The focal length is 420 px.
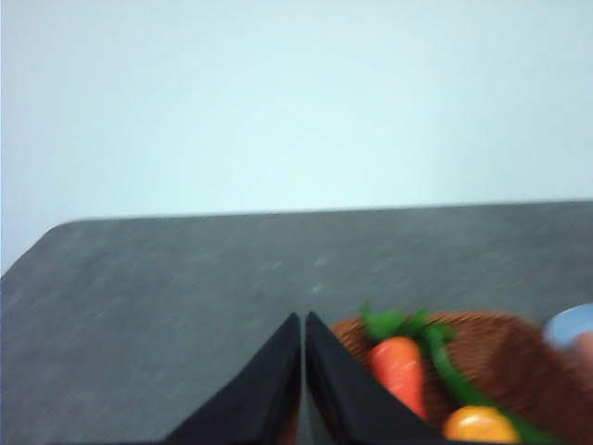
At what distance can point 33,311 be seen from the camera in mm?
509

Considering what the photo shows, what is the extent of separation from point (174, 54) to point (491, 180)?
2.079ft

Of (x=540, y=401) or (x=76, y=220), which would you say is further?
(x=76, y=220)

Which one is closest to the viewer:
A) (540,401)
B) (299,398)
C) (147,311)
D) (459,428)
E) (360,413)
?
(360,413)

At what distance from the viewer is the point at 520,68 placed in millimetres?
757

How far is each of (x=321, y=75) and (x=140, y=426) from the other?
1.881 ft

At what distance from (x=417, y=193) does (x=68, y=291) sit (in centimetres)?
61.7

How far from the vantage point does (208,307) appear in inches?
20.60

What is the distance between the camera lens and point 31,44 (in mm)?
636

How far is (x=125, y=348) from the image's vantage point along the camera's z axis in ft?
1.484

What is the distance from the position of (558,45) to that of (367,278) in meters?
0.557

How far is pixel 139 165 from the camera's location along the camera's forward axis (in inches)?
28.80

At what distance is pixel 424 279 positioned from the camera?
0.588 metres

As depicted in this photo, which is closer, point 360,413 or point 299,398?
point 360,413

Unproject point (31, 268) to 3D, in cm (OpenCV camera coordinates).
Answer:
(-39.6, 6.7, 60.6)

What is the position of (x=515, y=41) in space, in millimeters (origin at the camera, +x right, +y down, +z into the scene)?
(360, -314, 735)

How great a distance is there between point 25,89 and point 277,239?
45.8 cm

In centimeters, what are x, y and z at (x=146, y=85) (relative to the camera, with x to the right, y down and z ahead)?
(-26.0, -21.9, 68.1)

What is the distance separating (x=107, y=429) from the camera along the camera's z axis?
0.359m

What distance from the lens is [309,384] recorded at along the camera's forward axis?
0.354ft

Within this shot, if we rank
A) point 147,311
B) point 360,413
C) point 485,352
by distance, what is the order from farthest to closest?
point 147,311 > point 485,352 > point 360,413

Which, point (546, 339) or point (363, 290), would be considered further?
point (363, 290)

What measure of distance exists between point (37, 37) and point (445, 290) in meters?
0.699
